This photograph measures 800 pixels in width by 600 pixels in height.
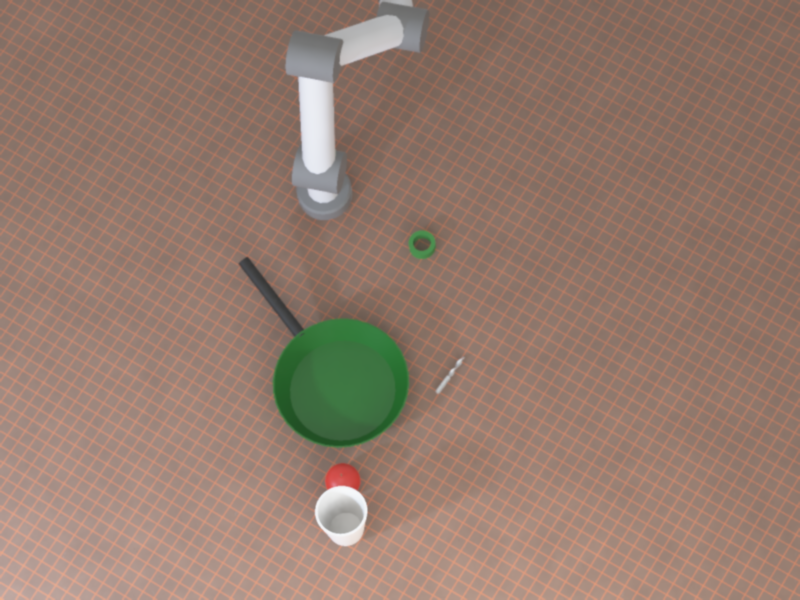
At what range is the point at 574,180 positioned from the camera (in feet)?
17.431

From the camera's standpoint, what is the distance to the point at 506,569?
16.604 feet

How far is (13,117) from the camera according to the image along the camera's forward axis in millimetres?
5426

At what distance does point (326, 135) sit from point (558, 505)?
75.5cm

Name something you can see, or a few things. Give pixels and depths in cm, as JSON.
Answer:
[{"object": "cup", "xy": [342, 515], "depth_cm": 510.9}]

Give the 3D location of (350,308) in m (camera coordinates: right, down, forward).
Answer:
(-0.088, 0.015, 5.251)

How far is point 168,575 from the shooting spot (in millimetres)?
5094

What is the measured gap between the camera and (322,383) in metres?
5.199

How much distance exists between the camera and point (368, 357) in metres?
5.211

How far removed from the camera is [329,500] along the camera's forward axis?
5047 mm

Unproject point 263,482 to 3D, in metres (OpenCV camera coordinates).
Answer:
(-0.238, 0.318, 5.144)

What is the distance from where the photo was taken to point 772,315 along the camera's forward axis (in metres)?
5.197

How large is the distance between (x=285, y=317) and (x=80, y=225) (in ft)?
1.430

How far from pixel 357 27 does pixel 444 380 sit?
645 mm

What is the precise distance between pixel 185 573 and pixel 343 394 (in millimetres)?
420
